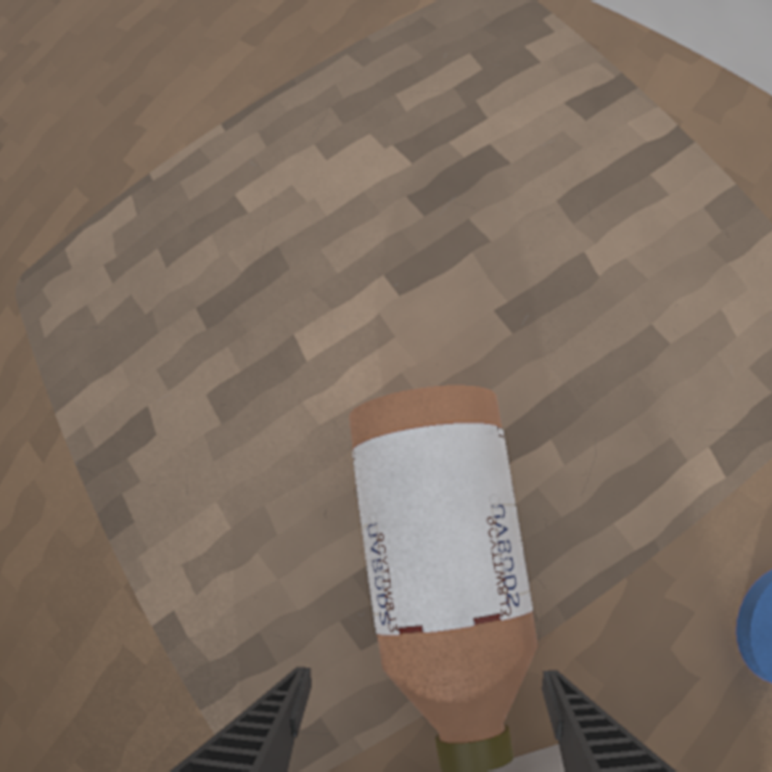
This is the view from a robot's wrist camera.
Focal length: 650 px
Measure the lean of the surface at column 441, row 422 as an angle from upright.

73 deg

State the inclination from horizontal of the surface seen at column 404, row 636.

32 deg

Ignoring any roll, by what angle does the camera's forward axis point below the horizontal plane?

71 deg

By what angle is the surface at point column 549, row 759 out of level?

90 deg

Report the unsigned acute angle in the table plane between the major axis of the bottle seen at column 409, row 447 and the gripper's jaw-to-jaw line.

81 deg

